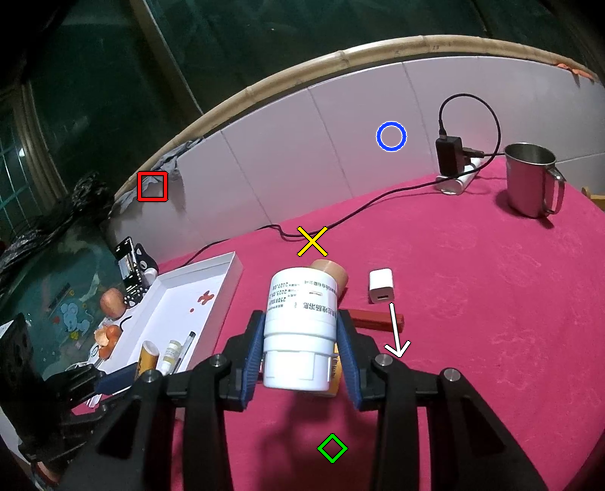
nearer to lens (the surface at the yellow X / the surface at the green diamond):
The surface at the green diamond
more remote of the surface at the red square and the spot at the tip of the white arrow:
The surface at the red square
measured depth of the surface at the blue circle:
39.1 centimeters
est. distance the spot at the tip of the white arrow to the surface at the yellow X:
26.1 centimeters
